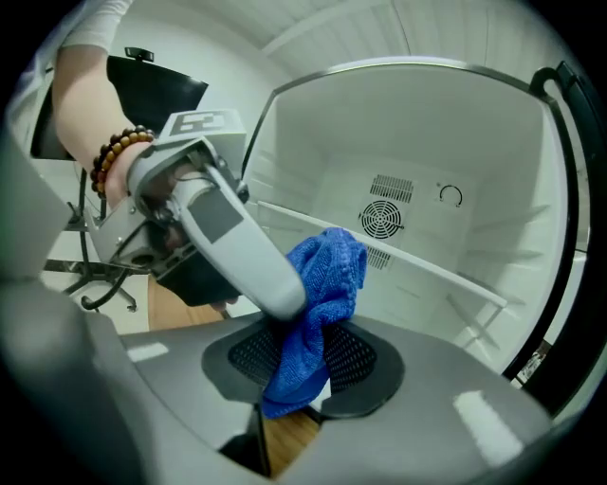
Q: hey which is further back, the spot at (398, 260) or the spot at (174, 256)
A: the spot at (398, 260)
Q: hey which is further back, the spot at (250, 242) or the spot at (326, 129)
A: the spot at (326, 129)
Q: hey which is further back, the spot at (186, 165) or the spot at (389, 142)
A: the spot at (389, 142)
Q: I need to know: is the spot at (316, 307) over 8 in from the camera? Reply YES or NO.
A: NO
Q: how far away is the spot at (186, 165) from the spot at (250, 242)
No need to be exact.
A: around 3 in
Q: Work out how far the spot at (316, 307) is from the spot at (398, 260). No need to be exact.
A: around 10 in
